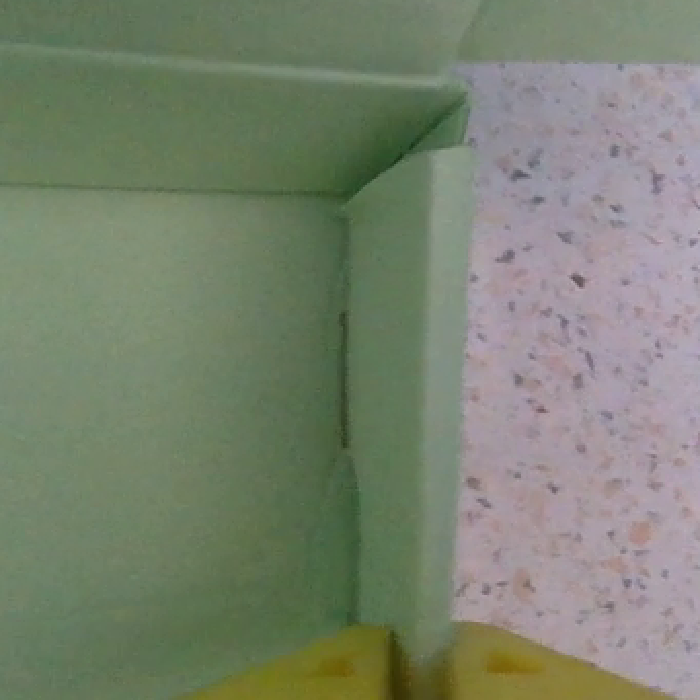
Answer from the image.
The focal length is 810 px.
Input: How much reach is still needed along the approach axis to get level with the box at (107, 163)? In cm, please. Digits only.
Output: 2.8
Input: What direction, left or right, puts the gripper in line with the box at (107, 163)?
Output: left
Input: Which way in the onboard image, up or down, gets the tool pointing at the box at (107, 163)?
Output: up
